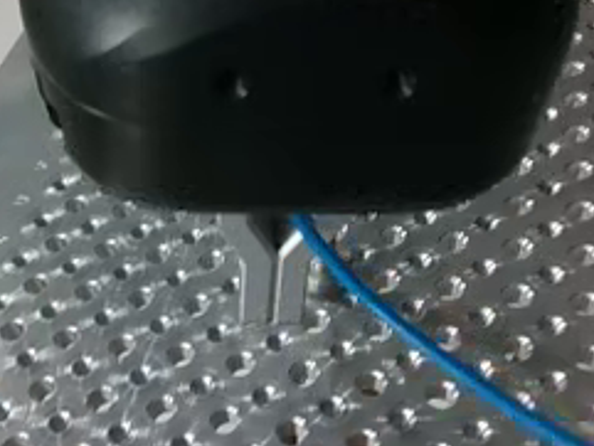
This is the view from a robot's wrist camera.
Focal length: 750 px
Which of the surface at (97, 259) and the surface at (146, 425) is at the front, depth-wise?
Answer:
I'd say the surface at (146, 425).
camera to the surface at (188, 380) distance pls
Answer:
Roughly 229 millimeters.
Depth estimate for the surface at (220, 309), please.
Answer:
Around 247 millimeters.
